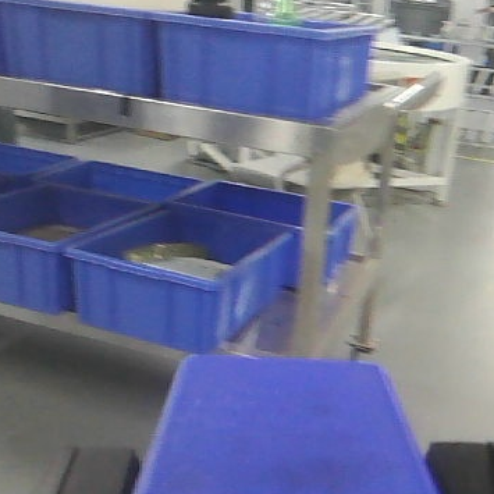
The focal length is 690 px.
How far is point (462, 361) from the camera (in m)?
2.415
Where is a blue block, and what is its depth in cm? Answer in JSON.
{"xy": [302, 73], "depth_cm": 112.9}
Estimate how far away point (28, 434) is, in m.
1.785
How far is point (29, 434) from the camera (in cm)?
178.6
